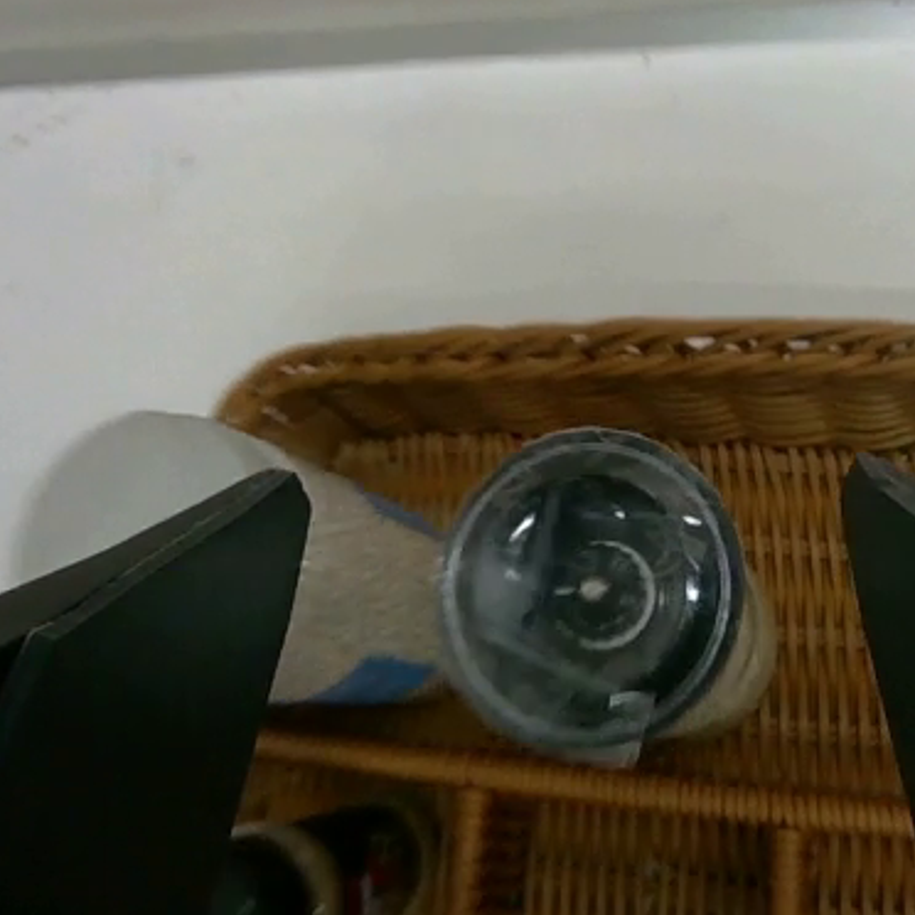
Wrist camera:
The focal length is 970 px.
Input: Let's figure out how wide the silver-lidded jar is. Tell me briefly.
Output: 6 cm
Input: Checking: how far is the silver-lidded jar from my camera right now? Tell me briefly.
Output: Estimated at 19 cm.
